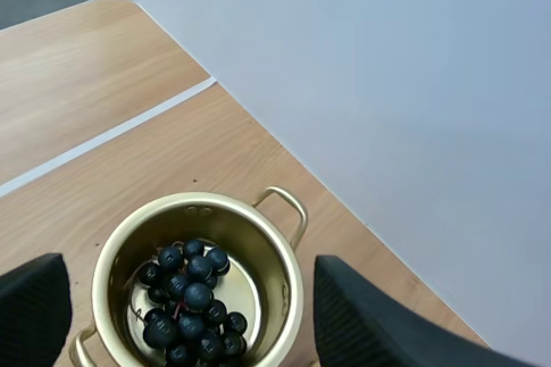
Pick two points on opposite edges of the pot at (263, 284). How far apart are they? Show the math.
Actual span ≈ 16.3 cm
Opposite edges: (92, 288), (302, 296)
Span in pixels = √((302 - 92)² + (296 - 288)²) = 210 px
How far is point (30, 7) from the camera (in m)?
1.639
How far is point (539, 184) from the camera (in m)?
0.311
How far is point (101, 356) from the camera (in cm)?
36.9
